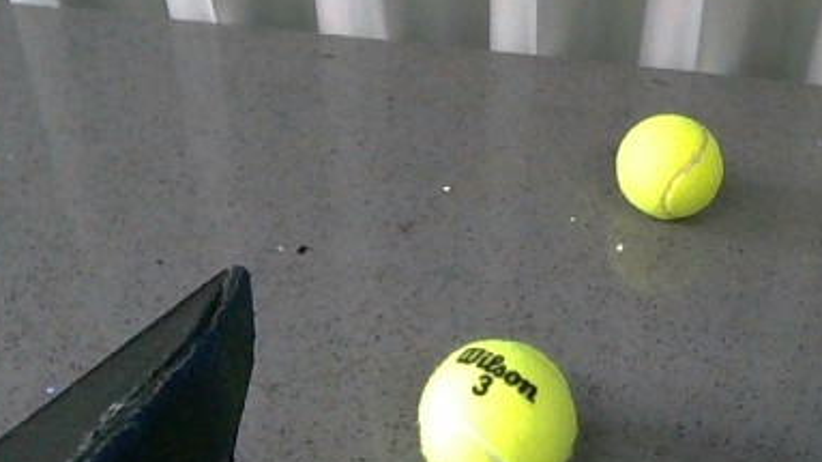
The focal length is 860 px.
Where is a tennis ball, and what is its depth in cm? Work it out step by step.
Position in the image: (498, 413)
Endpoints: (419, 422), (576, 422)
Apparent size = 576 - 419 = 157 px
Actual size ≈ 6.6 cm
Depth = focal length * actual size / apparent size = 860 * 6.6 / 157 = 36.2 cm
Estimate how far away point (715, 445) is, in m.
0.41
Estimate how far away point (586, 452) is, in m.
0.40
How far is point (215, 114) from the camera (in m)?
0.64
